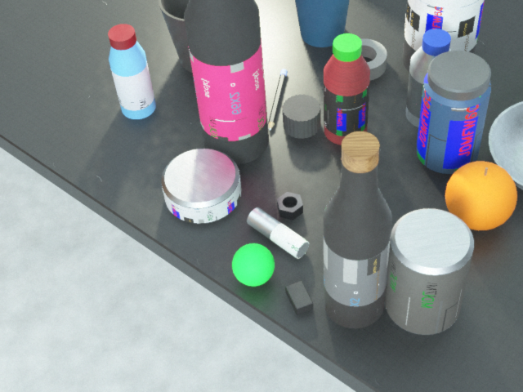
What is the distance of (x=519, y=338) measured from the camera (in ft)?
2.755

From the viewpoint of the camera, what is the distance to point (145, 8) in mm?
1193

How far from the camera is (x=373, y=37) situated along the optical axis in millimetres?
1127

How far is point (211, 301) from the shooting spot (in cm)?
179.8

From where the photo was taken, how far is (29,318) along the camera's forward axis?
5.900 feet

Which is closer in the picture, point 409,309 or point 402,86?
point 409,309

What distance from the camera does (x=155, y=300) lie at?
180.7 cm

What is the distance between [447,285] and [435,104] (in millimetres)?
211

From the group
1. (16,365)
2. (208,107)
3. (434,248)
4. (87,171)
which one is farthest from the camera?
(16,365)

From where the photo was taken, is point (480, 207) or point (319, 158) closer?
point (480, 207)

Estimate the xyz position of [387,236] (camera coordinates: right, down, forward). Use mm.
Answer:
(110, 35, 765)

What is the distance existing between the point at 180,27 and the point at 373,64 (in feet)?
0.776

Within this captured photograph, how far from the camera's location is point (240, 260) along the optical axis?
34.26 inches

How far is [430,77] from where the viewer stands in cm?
89.3

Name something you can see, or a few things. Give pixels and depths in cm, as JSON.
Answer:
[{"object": "jar", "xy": [453, 110], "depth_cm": 89.3}, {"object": "can", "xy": [427, 270], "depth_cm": 76.6}]

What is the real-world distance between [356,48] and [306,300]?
269 mm

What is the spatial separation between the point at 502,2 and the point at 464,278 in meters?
0.507

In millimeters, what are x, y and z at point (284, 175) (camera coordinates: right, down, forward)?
(26, -23, 988)
